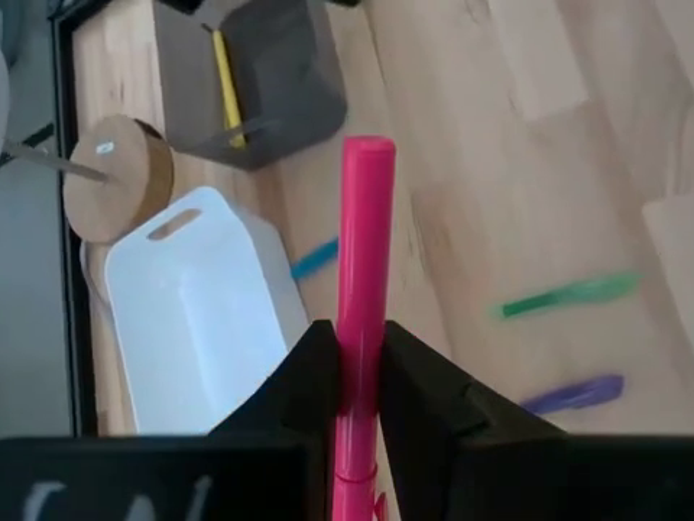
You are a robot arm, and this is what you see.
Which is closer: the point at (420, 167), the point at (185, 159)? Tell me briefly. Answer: The point at (420, 167), I think.
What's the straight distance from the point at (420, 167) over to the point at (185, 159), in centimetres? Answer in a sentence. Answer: They're about 25.2 centimeters apart.
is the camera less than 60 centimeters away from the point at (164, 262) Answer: Yes.
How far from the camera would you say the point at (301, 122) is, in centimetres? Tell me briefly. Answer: 37.6 centimeters from the camera.
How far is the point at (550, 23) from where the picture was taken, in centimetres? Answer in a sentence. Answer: It's roughly 34.5 centimeters from the lens.
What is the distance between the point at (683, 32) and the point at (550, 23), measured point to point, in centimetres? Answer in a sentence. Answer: I get 8.0 centimeters.
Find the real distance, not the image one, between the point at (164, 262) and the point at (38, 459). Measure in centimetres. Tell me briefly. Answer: roughly 42.2 centimeters
